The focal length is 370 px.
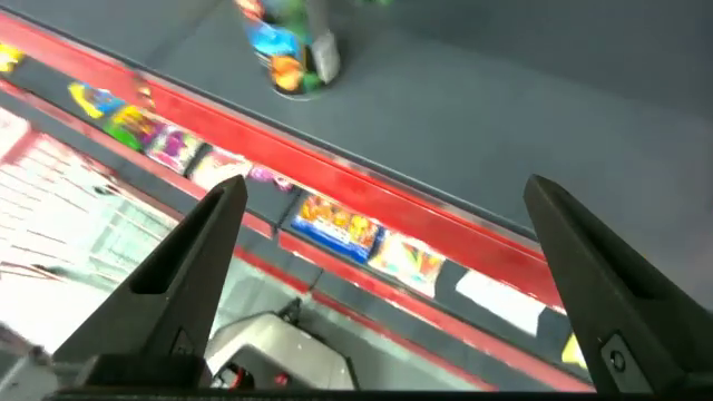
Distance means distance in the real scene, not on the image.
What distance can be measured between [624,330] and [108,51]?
0.470m

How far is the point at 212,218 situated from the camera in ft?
0.328

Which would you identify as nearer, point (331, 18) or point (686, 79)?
point (686, 79)

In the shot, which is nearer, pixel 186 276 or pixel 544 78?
pixel 186 276

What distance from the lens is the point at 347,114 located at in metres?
0.298

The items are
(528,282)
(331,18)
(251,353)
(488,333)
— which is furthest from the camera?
(251,353)

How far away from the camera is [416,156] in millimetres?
273

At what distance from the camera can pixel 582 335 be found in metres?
0.092

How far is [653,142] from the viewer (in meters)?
0.261

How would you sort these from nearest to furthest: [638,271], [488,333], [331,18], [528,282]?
[638,271] < [528,282] < [331,18] < [488,333]

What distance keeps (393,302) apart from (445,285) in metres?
0.101

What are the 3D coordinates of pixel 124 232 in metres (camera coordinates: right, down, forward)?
(-0.892, 0.123, 1.413)

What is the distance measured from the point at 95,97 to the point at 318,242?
70.6 cm

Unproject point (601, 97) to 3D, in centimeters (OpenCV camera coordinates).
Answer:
(19.0, -8.0, 28.2)

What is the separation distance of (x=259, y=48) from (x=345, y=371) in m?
0.885

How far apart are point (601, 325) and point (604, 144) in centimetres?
22.9

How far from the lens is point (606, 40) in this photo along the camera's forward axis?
0.307 metres

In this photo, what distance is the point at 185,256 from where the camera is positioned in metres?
0.091

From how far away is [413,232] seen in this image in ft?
0.936

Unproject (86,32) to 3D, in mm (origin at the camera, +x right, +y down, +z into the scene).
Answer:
(-292, -183, 397)

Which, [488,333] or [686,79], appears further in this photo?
[488,333]

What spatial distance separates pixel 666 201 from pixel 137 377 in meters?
0.302

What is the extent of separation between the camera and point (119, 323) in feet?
0.231
